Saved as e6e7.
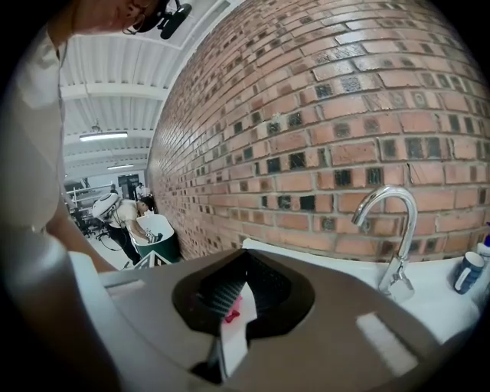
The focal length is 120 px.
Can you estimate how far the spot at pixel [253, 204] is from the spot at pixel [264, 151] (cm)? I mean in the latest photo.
I'd say 20 centimetres.
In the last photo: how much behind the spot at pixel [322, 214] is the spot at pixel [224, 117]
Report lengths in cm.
I'd say 19 centimetres.
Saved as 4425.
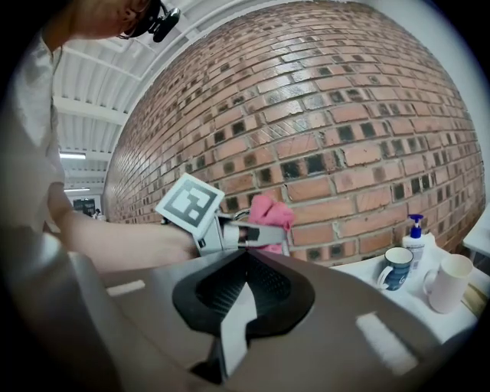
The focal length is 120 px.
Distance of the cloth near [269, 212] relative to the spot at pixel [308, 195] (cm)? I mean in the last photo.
Around 15 centimetres, point to point.
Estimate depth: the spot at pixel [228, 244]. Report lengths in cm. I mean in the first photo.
Roughly 62 centimetres from the viewpoint.
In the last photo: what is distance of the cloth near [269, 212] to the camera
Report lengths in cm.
Somewhere near 19 centimetres.
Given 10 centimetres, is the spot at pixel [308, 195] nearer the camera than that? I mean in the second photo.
no
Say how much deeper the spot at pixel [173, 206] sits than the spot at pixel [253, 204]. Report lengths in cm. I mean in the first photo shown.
That's about 94 centimetres.
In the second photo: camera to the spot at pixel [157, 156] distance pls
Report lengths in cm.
That's 56 centimetres.
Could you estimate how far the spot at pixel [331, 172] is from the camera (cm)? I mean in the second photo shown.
Maybe 25 centimetres.
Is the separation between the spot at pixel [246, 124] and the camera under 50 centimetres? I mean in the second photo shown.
yes
